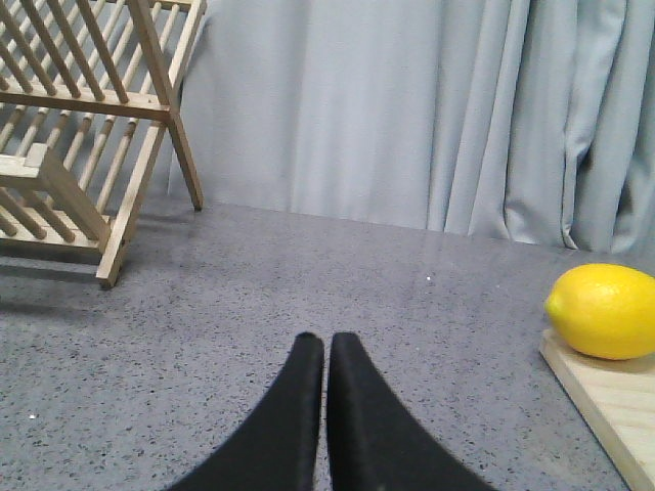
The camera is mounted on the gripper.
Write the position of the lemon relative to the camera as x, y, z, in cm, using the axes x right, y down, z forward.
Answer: (17.5, 5.2, 32.9)
